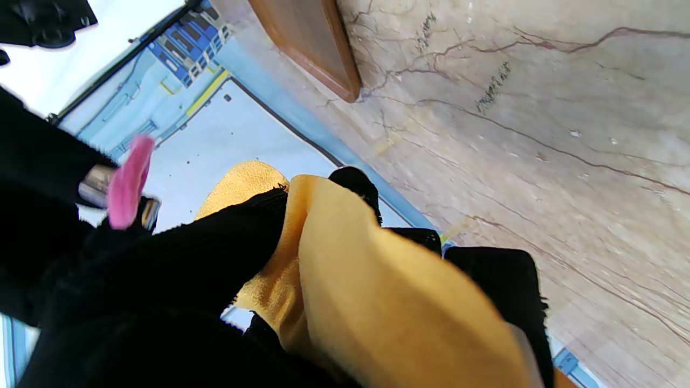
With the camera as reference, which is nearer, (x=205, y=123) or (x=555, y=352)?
(x=555, y=352)

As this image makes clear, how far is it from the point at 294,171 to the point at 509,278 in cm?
56.5

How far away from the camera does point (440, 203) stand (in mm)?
387

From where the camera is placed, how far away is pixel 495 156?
0.695ft

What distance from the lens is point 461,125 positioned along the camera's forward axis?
22.0 centimetres

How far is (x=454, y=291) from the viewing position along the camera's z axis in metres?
0.067

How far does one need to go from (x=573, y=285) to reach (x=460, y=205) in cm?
12.4

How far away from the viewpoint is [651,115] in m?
0.110

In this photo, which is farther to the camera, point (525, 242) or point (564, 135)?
point (525, 242)

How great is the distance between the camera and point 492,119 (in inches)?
7.40

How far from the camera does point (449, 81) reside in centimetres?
19.6

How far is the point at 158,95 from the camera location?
88.8cm

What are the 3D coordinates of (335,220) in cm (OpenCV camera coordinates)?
(-0.1, 0.5, 8.3)

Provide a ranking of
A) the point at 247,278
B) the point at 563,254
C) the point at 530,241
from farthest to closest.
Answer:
the point at 530,241 → the point at 563,254 → the point at 247,278

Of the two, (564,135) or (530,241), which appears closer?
(564,135)

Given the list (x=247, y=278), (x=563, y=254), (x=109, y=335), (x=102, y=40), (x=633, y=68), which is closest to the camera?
(x=109, y=335)

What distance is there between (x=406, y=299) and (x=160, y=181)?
31.43 inches

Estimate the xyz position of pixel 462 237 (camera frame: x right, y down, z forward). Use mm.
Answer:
(173, 46, 408)

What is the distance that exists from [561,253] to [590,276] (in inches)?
0.94

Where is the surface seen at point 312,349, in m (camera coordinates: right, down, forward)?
(-0.006, 0.036, 0.072)

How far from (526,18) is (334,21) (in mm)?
168

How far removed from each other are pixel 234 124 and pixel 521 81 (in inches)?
28.21

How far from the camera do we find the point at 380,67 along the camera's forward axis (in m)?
0.259
